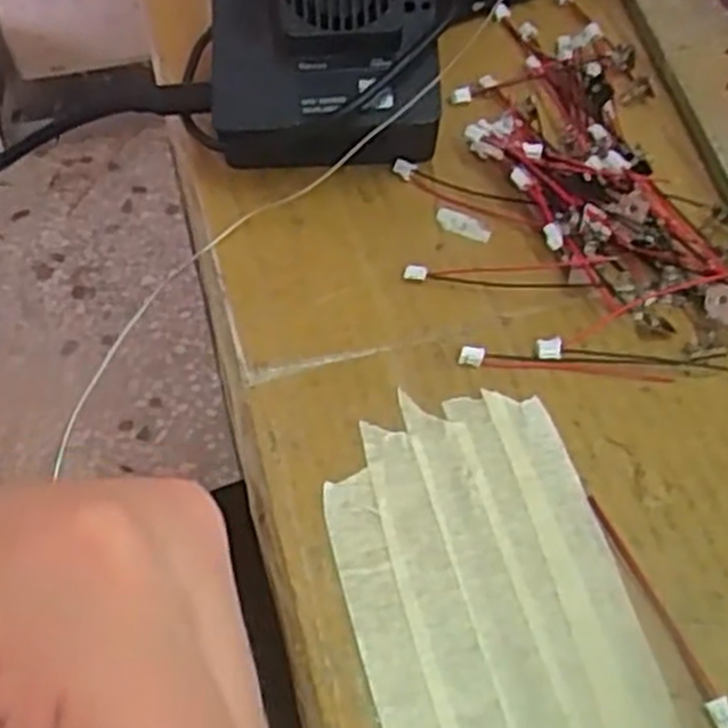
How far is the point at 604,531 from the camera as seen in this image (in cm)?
24.9

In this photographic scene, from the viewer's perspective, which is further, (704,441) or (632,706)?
(704,441)

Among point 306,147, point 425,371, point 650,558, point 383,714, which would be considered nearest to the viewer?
point 383,714

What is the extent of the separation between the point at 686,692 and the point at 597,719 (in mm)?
23

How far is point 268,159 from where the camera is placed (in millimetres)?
320

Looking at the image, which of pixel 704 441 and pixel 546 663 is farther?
pixel 704 441

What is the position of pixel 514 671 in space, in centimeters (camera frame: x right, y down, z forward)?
(3.7, 7.5, 22.7)

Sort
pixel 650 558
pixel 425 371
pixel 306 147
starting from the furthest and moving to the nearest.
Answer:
1. pixel 306 147
2. pixel 425 371
3. pixel 650 558

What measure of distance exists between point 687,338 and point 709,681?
10.4 centimetres

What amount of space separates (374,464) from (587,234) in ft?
0.343

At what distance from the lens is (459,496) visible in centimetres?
25.5

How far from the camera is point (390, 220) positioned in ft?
1.038

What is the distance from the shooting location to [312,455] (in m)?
0.262

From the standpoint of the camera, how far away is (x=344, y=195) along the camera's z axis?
0.322 metres

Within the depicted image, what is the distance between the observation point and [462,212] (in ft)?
1.034

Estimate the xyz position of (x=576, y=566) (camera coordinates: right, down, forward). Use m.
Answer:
(0.056, 0.053, 0.243)

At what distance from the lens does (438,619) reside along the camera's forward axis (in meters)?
0.235

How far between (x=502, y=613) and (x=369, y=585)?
0.114 feet

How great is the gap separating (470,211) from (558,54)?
3.77 inches

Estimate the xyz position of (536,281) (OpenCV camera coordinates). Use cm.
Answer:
(5.6, -2.7, 29.4)

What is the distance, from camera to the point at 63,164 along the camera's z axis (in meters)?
1.447

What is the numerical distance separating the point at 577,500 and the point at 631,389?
4.2 centimetres

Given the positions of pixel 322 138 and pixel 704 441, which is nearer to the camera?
pixel 704 441
